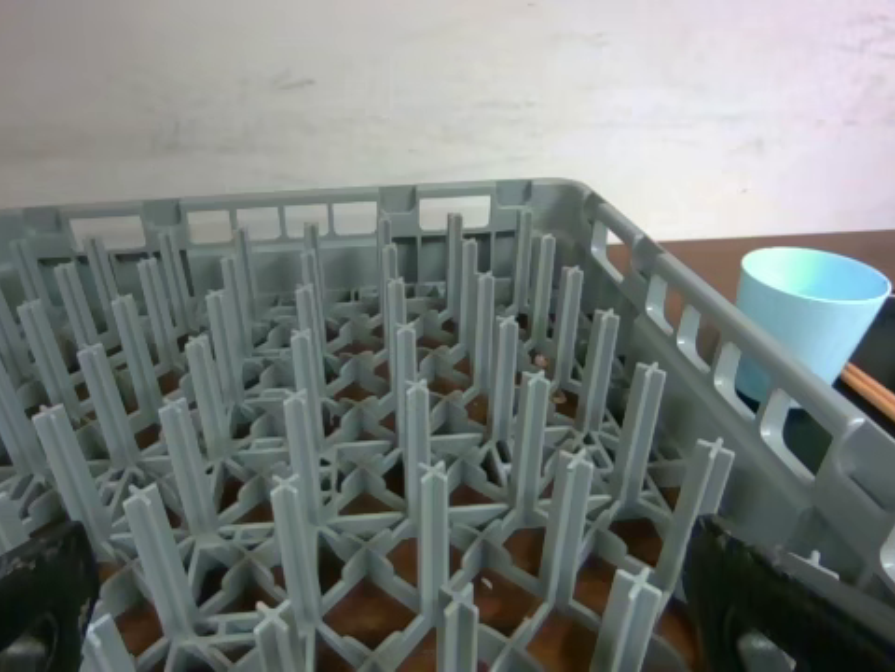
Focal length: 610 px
Q1. If the end effector travels 4 inches straight along where it's pointed, does it stop short of the cup at <810, 314>? Return a boolean.
A1. True

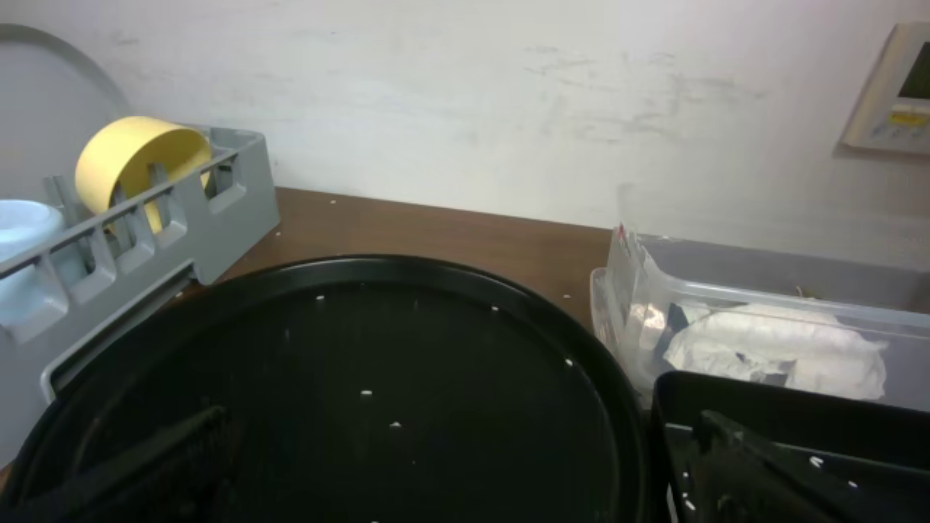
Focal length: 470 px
Q2. If the end effector travels 9 inches straight along where it's pointed, does it stop short of the yellow bowl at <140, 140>? Return a boolean.
A2. True

